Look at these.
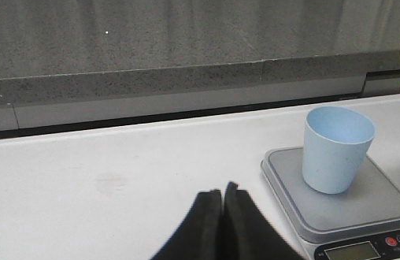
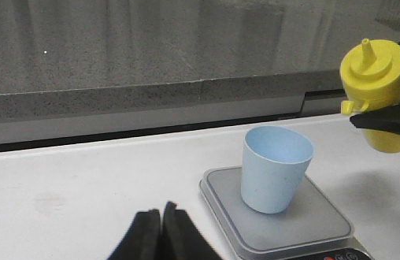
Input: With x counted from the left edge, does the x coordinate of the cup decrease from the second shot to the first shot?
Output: no
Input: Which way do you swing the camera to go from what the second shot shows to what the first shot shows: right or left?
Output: left
